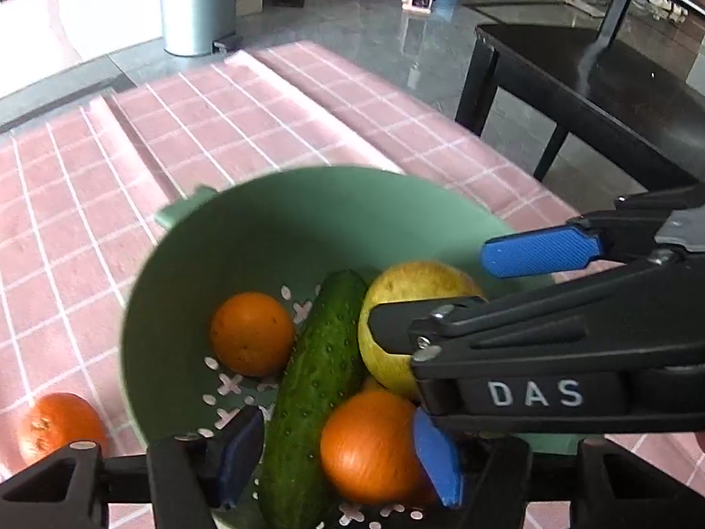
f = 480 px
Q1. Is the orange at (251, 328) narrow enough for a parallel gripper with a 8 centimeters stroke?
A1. yes

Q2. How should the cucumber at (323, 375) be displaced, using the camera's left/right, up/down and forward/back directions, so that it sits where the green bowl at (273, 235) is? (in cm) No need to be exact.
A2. left: 3 centimeters, up: 7 centimeters, forward: 4 centimeters

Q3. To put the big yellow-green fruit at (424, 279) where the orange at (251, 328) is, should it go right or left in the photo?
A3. left

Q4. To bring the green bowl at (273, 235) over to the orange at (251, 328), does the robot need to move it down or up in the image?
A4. down

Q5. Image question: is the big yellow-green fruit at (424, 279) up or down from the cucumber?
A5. up

